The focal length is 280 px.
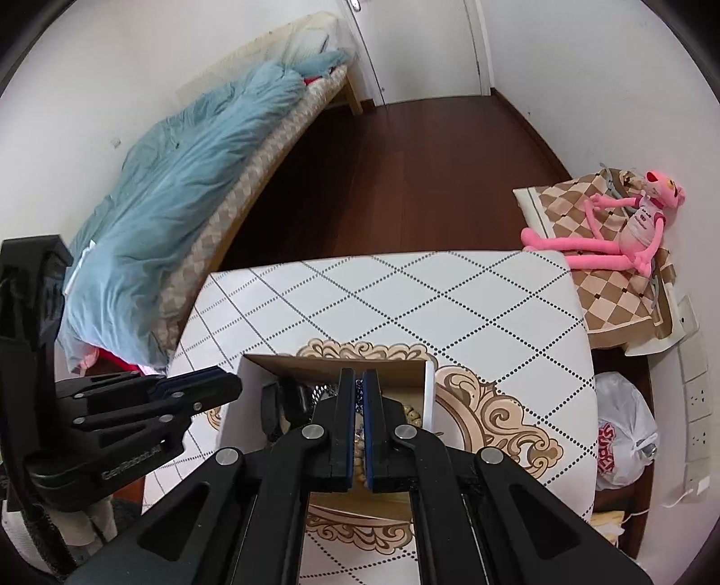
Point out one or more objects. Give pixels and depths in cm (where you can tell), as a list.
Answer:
- blue duvet [179,179]: 52.5 cm
- plastic bag [625,445]
- pink plush toy [630,234]

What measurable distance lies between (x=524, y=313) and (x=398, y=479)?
10.16 inches

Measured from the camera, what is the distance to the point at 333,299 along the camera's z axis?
0.34 meters

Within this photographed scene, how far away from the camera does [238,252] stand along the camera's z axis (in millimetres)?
1234

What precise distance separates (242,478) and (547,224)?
745 mm

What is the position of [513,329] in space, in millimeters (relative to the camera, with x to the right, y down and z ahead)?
(161, 24, 255)

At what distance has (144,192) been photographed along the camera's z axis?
72.7 centimetres

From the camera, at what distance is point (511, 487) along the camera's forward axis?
53mm

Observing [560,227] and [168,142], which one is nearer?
[560,227]

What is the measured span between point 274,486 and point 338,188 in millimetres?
1363

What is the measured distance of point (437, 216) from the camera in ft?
3.24

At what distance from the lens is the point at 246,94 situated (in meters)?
0.93

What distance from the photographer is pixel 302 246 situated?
43.75 inches

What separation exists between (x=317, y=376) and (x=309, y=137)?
6.669 ft

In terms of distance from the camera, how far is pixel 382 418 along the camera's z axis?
0.09 meters

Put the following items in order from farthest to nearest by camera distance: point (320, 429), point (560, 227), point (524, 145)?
point (524, 145) > point (560, 227) > point (320, 429)

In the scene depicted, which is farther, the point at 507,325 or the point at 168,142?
the point at 168,142

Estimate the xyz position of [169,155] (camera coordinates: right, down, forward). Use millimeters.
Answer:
(-1092, -871, 1155)
